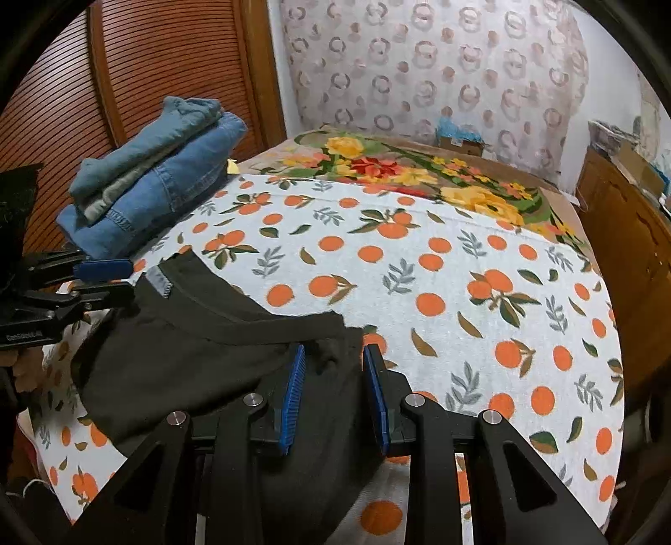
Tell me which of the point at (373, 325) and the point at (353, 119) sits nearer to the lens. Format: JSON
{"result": "point at (373, 325)"}
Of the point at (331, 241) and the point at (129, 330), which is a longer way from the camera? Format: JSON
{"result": "point at (331, 241)"}
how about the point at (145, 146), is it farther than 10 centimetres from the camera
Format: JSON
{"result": true}
